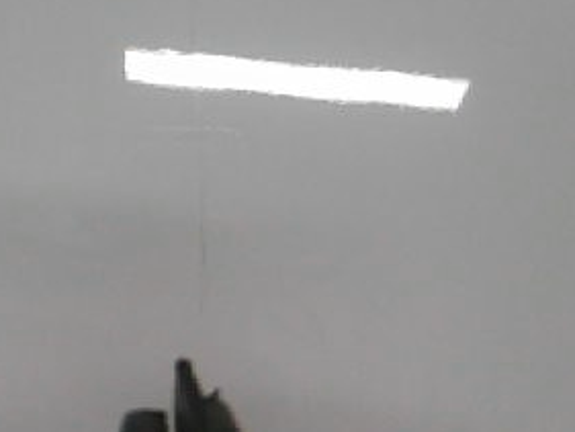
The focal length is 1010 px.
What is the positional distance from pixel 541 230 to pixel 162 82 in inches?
4.93

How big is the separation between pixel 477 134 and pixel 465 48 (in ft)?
0.087

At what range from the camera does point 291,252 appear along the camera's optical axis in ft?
1.039

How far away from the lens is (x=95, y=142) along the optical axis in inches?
12.16

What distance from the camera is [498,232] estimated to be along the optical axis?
1.058 feet

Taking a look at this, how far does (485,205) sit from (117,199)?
0.114 metres

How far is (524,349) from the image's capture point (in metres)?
0.327

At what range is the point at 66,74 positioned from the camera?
12.10 inches

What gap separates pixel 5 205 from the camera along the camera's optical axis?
0.307m

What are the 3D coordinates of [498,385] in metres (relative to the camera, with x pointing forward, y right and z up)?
(0.328, 0.065, -0.053)

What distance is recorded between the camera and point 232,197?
1.029 feet

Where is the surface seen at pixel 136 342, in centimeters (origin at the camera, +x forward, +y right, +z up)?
(31.5, -4.8, -4.0)

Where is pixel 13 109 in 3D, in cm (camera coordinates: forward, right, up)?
(30.6, -8.5, 3.3)

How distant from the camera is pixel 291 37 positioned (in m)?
0.314

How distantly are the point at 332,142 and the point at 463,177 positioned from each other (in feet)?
0.136

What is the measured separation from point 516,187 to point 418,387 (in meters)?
0.070

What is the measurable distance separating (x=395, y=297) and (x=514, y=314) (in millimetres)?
37

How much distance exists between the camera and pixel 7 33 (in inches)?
12.01
